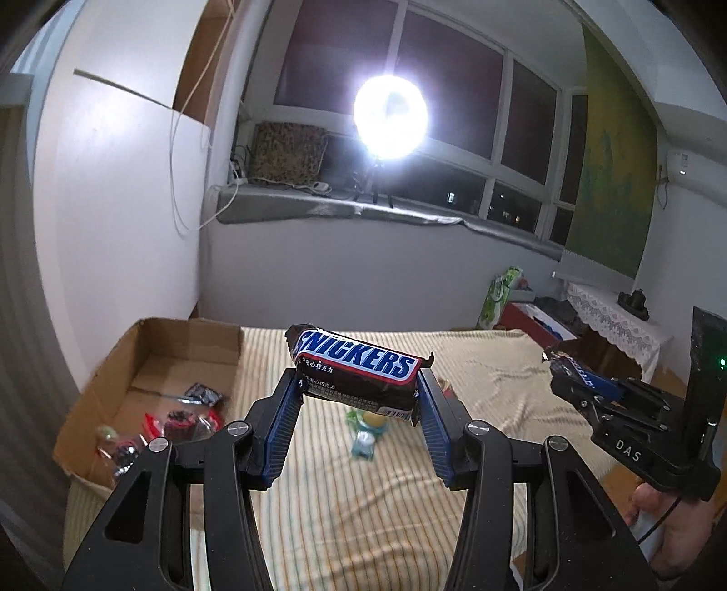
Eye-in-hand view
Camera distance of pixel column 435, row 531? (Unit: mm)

189 mm

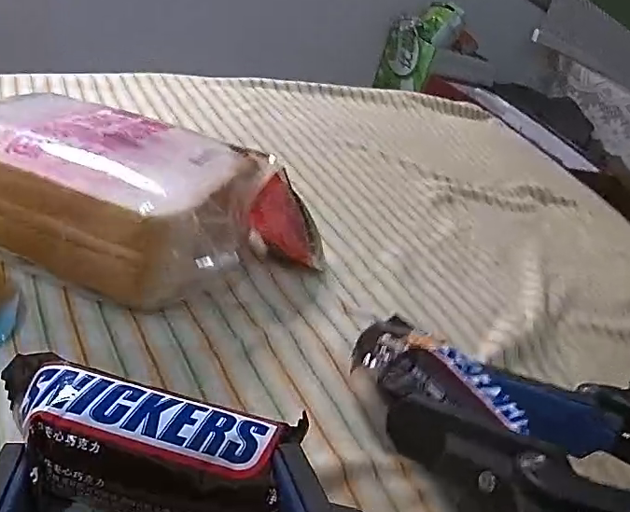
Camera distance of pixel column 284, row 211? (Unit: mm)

196 mm

